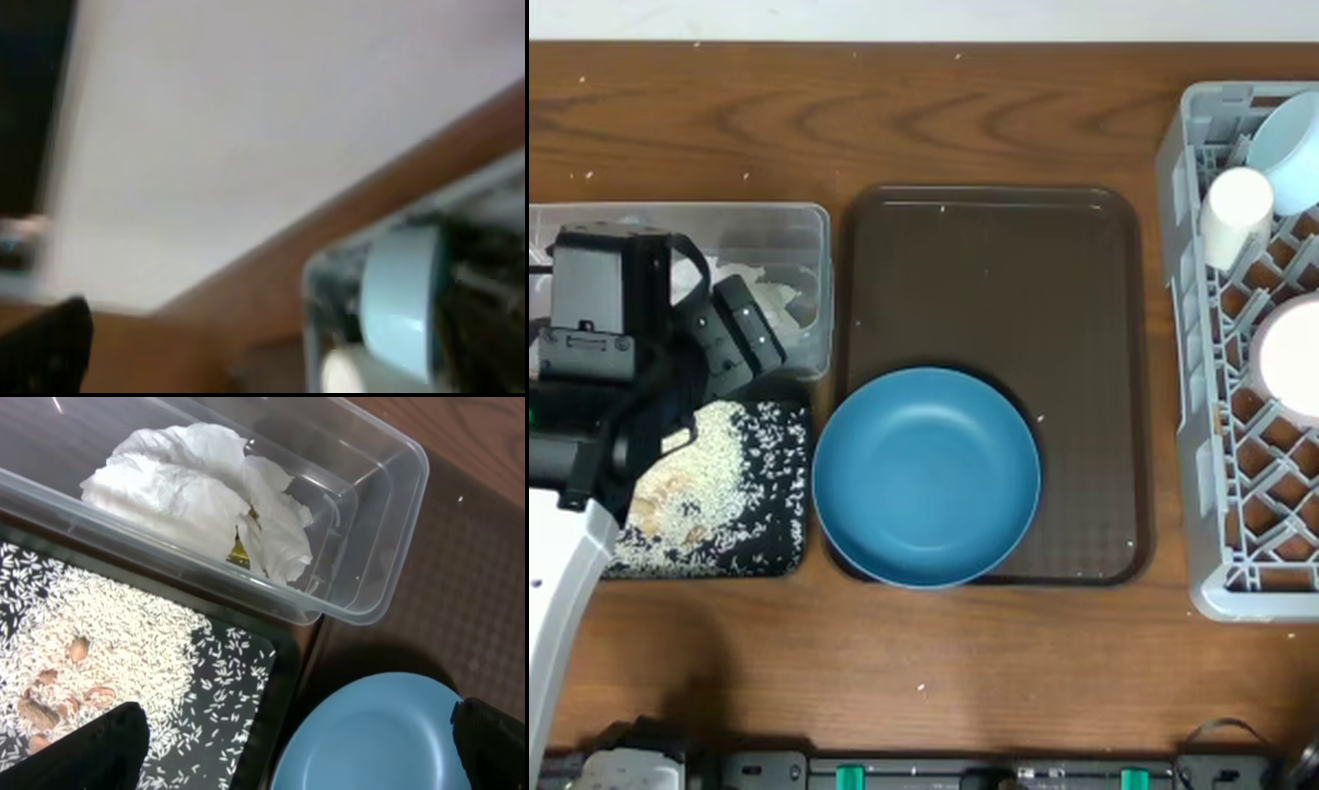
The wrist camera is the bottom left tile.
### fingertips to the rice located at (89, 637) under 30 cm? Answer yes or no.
yes

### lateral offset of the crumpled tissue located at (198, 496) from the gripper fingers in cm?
6.3 cm left

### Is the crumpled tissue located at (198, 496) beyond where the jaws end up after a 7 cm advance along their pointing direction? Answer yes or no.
yes

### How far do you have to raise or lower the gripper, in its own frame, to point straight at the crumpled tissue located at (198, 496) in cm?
2.9 cm up

